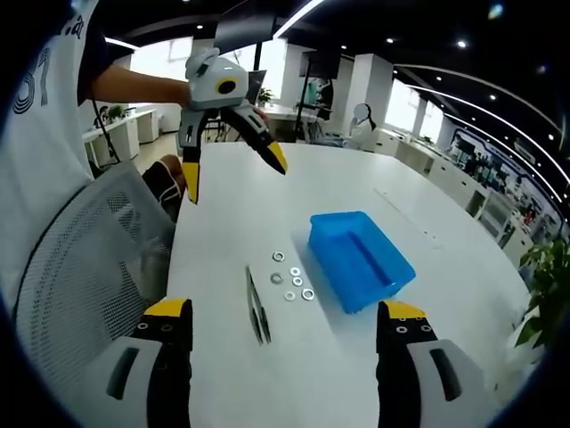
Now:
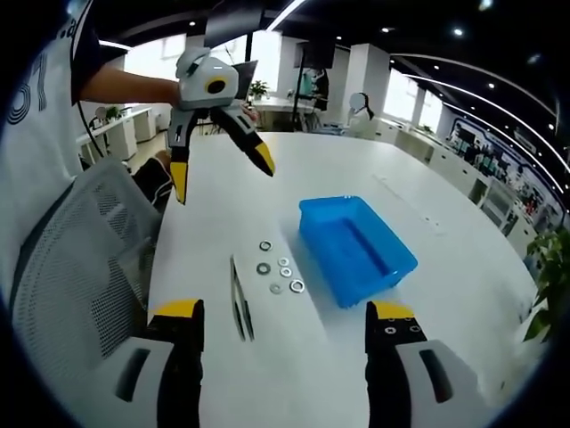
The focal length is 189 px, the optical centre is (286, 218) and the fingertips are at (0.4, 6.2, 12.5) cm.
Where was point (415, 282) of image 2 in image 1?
[414, 291]
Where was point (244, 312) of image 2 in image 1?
[261, 318]
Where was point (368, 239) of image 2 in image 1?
[371, 252]
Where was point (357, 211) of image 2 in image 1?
[361, 226]
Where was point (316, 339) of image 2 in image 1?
[325, 343]
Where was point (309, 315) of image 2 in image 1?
[319, 321]
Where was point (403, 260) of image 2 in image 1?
[403, 272]
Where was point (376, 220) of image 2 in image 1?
[379, 235]
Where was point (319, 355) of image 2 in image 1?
[328, 357]
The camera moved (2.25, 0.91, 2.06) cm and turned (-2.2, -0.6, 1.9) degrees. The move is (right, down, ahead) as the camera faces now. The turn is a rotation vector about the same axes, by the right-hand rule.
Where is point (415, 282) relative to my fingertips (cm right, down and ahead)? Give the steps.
Same point in image 1: (414, 291)
Lens distortion: too large to triangulate
Depth by eye ≈ 24.5 cm
Right of the camera ≈ 21.3 cm
Down from the camera ≈ 10.5 cm
Offset = (right, down, depth) − fingertips = (21.3, 10.5, 24.5) − (0.4, 6.2, 12.5) = (20.9, 4.3, 12.0) cm
Would the fingertips close on that exact spot? no
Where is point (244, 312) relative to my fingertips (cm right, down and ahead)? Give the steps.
Same point in image 1: (261, 318)
Lens distortion: too large to triangulate
Depth by eye ≈ 19.6 cm
Right of the camera ≈ -4.9 cm
Down from the camera ≈ 10.9 cm
Offset = (right, down, depth) − fingertips = (-4.9, 10.9, 19.6) − (0.4, 6.2, 12.5) = (-5.3, 4.7, 7.1) cm
Would the fingertips close on that exact spot? no
